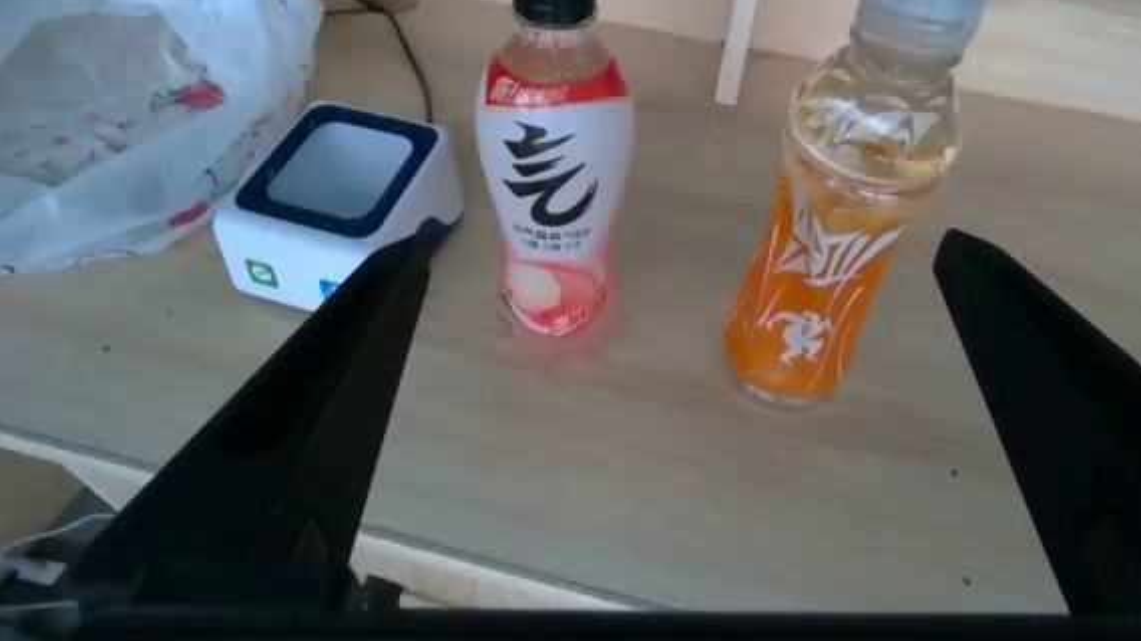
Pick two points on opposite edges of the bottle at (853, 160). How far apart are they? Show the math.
Physical size ≈ 5.9 cm
Endpoints: (786, 126), (928, 198)
Apparent size = sqrt((928 - 786)^2 + (198 - 126)^2) = 159 px
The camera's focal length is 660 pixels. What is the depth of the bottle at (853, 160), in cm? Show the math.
Distance = focal length * physical size / apparent size = 660 * 5.9 / 159 = 24.5 cm
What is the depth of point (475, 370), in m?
0.367
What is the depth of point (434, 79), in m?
0.558
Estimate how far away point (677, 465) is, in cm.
33.8
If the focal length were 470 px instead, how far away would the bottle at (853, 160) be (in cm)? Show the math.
Distance = focal length * physical size / apparent size = 470 * 5.9 / 159 = 17.4 cm
